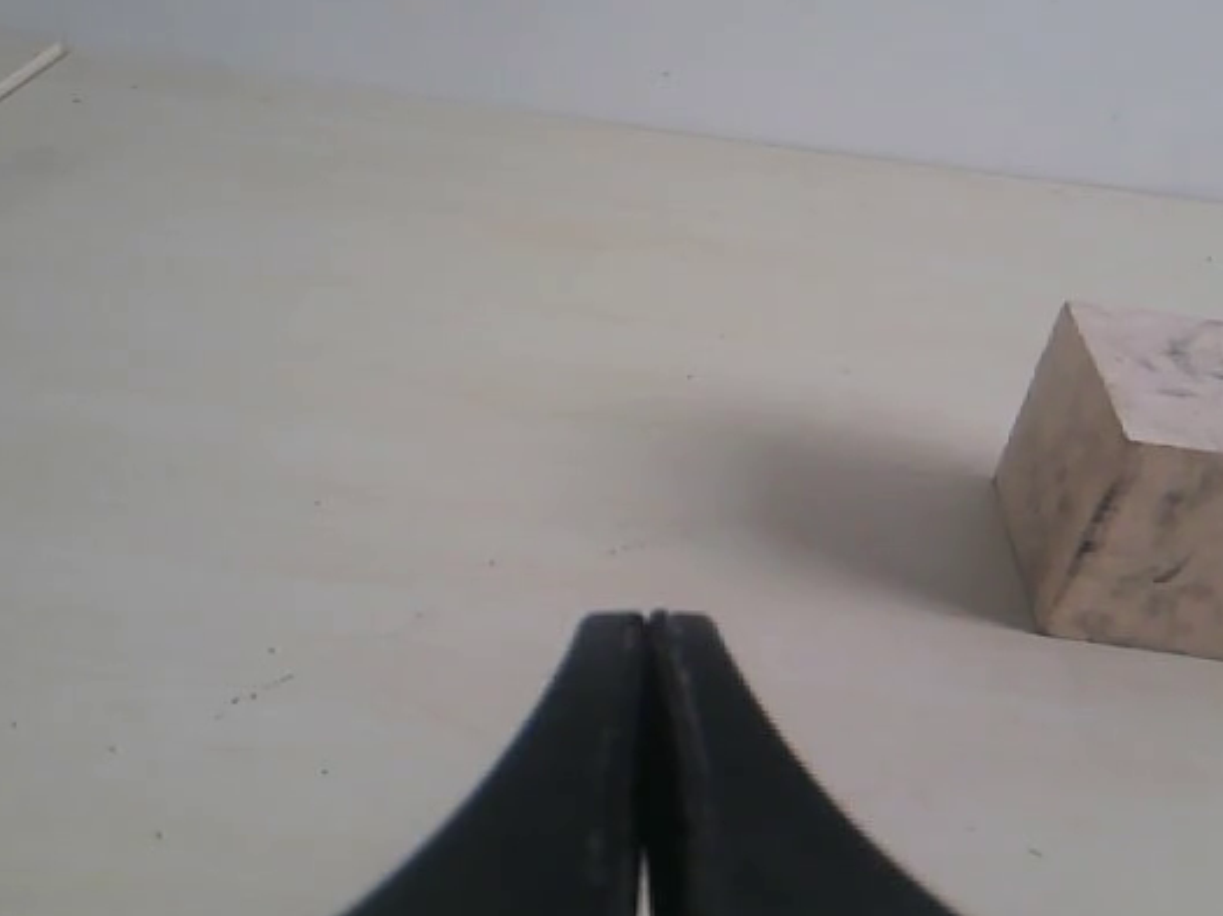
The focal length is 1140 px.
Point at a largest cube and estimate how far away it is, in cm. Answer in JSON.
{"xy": [1191, 478], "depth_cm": 31.8}
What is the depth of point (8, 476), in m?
0.38
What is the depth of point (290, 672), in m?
0.33
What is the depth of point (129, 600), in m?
0.34
